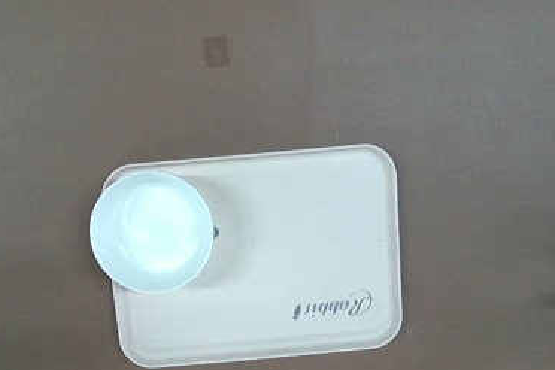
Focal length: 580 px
Question: Width of the white bowl near 148,230 please.
Options: 21 cm | 12 cm
Answer: 12 cm

Question: How far into the scene is the beige tray near 311,252, counting from the camera?
Options: 62 cm | 188 cm | 107 cm | 328 cm
Answer: 62 cm

Question: How far does the white bowl near 148,230 lie from the point of view of this shot?
Options: 18 cm | 33 cm | 59 cm
Answer: 59 cm

